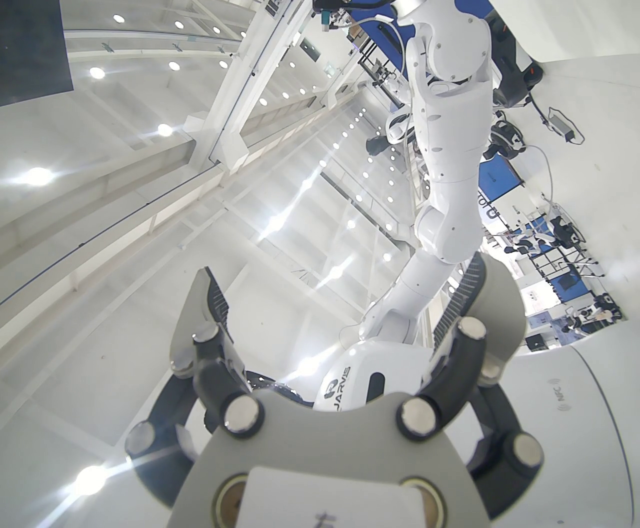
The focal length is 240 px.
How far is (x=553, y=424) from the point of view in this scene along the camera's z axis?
239 millimetres

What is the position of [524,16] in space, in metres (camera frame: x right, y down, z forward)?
(0.344, -0.397, 0.355)

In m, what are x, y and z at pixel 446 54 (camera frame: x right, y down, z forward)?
(0.164, -0.257, 0.295)

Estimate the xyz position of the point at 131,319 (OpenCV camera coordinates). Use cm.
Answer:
(-233.7, 82.3, 288.1)

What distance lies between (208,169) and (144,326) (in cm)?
266.1

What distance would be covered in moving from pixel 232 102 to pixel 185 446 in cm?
481.8

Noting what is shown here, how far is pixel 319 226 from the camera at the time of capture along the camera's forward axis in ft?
16.587

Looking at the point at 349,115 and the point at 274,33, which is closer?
the point at 274,33

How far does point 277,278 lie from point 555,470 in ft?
12.730

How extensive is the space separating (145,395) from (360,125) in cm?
766.8

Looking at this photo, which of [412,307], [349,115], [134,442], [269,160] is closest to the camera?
[134,442]

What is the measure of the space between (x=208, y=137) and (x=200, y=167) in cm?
53.7

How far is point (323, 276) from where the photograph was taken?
4.443 m

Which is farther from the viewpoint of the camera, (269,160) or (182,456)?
(269,160)

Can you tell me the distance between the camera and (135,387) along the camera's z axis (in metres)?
2.600

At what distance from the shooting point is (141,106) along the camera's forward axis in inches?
132.15

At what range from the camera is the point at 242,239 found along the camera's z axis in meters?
4.022

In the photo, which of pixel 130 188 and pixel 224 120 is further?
pixel 224 120

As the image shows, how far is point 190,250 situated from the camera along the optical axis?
358.7 cm

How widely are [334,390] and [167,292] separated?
352.3 centimetres

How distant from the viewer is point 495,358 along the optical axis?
74 mm

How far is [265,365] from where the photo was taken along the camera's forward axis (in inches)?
129.86

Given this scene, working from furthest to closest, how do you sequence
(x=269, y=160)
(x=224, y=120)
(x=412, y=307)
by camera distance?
1. (x=269, y=160)
2. (x=224, y=120)
3. (x=412, y=307)
